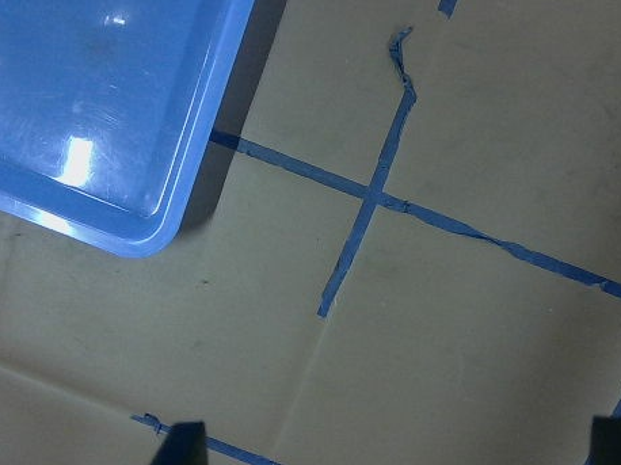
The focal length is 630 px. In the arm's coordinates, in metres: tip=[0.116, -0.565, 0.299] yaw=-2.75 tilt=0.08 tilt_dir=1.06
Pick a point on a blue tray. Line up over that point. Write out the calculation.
Blue tray: at (82, 8)
Spot straight below the gripper: (391, 219)
Gap right in the image ≈ -0.212 m
Gap up in the image ≈ 0.155 m
Image right, in the arm's axes = (cos(yaw), sin(yaw)) = (cos(-2.75), sin(-2.75)) = (-0.924, -0.382)
Image up, in the arm's axes = (-sin(yaw), cos(yaw)) = (0.382, -0.924)
Move = gap right × image right + gap up × image up = -0.212 × (-0.924, -0.382) + 0.155 × (0.382, -0.924) = (0.255, -0.062) m
Goal = tip + move = (0.116, -0.565) + (0.255, -0.062) = (0.371, -0.627) m
Length of the move = √(0.255² + (-0.062)²) = 0.262 m
Lined up before the move (within 0.02 m)? 0.262 ≥ 0.02, so no
